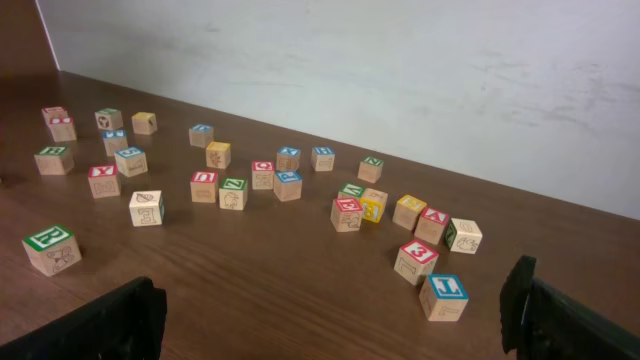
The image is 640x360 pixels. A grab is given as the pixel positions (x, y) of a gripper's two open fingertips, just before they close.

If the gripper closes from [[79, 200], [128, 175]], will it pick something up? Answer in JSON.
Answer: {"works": true}

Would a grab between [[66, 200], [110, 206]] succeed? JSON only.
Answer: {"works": false, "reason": "misses"}

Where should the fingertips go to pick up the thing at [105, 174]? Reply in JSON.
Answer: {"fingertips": [[83, 190], [130, 184]]}

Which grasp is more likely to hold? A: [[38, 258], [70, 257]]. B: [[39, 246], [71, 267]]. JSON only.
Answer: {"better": "B", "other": "too_narrow"}

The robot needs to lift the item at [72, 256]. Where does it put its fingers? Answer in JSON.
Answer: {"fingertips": [[13, 260], [93, 256]]}

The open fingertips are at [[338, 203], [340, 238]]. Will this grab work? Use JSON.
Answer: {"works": false, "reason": "blocked"}

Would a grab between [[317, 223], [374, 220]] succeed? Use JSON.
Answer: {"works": true}

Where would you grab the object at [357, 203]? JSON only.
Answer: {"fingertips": [[319, 210], [373, 231]]}

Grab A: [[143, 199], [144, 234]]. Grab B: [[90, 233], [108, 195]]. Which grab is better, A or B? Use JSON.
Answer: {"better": "A", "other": "misses"}

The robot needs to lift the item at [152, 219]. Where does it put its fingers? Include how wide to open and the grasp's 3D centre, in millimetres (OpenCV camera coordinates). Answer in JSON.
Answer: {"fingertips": [[124, 216], [173, 213]], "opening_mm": 53, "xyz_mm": [-196, 42, 378]}

